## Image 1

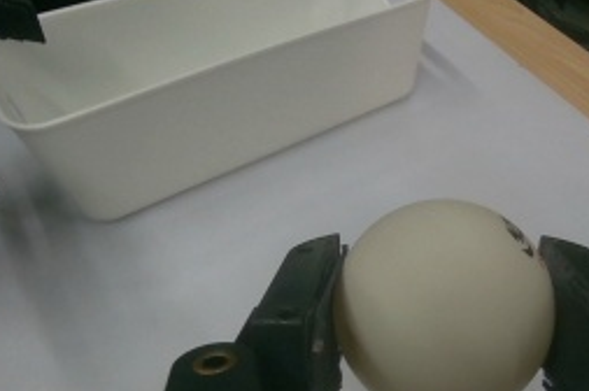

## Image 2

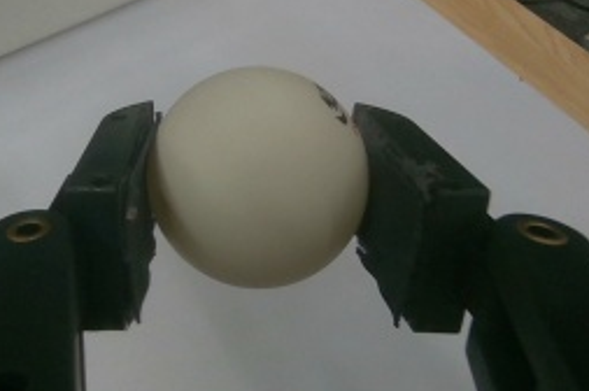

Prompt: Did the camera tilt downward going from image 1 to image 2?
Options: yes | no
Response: yes

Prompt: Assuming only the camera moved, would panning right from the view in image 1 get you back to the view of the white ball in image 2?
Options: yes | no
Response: yes

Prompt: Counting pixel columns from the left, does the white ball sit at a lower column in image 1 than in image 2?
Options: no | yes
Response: no

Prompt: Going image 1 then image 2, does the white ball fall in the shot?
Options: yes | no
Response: no

